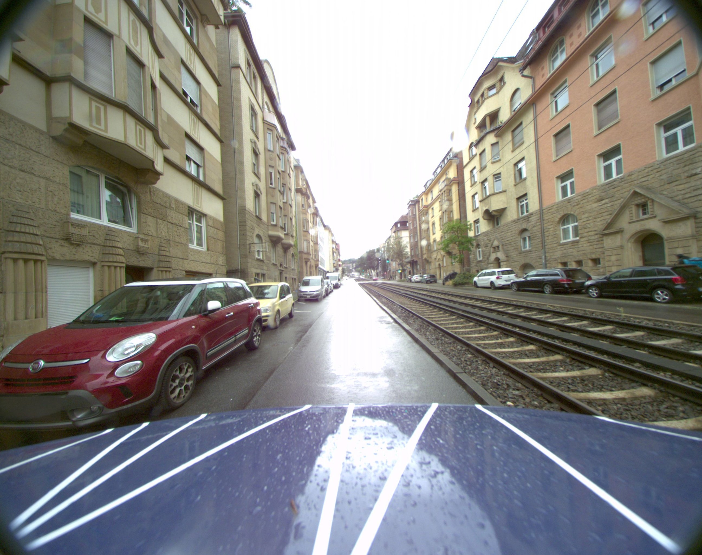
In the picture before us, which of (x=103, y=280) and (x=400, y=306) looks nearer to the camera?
(x=103, y=280)

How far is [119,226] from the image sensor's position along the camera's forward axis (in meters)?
7.93

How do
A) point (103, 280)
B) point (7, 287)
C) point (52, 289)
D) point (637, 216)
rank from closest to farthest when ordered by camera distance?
point (7, 287) < point (52, 289) < point (103, 280) < point (637, 216)

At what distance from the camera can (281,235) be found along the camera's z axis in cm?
2180

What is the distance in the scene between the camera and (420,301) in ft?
51.5

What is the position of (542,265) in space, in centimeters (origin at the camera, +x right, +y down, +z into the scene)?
(1611, -127, 2091)

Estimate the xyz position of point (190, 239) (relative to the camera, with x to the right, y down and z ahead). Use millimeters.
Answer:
(-7441, -1863, 11329)

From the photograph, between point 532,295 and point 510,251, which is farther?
point 510,251

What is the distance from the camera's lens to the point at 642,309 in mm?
9223

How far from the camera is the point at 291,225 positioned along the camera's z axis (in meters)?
25.9

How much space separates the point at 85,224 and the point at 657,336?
14.3 metres

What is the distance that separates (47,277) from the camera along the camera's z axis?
18.6ft

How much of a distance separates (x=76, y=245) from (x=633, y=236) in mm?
24195

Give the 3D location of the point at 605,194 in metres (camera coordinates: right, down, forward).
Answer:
(15.88, -5.39, 15.48)

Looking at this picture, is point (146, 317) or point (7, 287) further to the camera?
point (7, 287)

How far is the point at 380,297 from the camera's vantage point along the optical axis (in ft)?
65.2

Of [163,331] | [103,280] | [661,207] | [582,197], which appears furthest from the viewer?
[582,197]

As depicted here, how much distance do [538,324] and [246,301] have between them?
795 centimetres

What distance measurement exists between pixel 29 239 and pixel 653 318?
1633 centimetres

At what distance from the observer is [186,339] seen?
10.9 feet

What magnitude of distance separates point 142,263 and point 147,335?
21.8ft

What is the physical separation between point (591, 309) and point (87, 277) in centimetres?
1665

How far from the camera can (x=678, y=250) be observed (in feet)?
39.4
